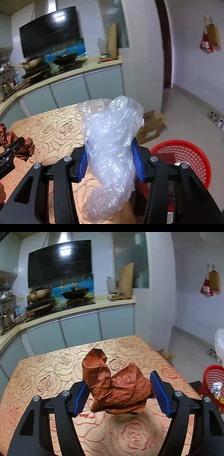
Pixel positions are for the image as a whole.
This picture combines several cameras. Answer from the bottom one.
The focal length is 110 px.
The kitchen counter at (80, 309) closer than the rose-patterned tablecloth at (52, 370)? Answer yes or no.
no
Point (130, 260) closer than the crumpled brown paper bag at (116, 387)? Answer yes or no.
no
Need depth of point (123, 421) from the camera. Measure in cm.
roughly 17.8 cm
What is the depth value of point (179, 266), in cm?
roughly 140.3 cm
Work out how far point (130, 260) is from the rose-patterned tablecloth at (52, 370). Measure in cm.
roughly 117.8 cm
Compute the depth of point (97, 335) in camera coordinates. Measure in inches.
roughly 40.8 in
